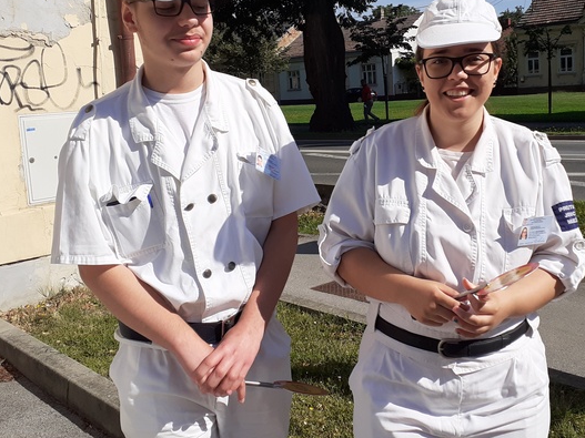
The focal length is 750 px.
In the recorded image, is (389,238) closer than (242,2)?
Yes

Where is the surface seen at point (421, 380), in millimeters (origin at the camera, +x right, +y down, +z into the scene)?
(358, 449, 2097)

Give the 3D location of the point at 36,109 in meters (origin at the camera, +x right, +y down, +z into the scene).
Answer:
(-2.17, -0.94, 6.49)

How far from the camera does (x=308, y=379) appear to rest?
4.56 metres

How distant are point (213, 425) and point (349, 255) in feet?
2.14

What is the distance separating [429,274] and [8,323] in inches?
184

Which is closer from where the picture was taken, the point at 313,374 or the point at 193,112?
the point at 193,112

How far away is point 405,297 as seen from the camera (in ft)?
6.80

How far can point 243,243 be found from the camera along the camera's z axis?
2.29 meters

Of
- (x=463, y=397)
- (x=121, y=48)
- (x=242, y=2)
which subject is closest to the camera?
(x=463, y=397)

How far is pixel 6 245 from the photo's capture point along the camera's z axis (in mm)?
6370

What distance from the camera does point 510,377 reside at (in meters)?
2.12

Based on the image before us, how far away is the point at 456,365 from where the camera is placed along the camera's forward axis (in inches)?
82.1

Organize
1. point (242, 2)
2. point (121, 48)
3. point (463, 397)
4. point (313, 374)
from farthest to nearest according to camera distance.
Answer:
1. point (242, 2)
2. point (121, 48)
3. point (313, 374)
4. point (463, 397)

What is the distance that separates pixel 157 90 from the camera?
2304 millimetres

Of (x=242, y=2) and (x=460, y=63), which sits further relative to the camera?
(x=242, y=2)

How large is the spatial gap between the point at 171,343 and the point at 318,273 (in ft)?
18.3

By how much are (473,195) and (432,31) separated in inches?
19.2

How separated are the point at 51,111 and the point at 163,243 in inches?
189

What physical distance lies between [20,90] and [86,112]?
4.48 meters

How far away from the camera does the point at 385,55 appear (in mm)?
29047

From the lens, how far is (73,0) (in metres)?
6.67

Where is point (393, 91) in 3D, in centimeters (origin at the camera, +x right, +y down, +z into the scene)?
(933, -1180, 6859)
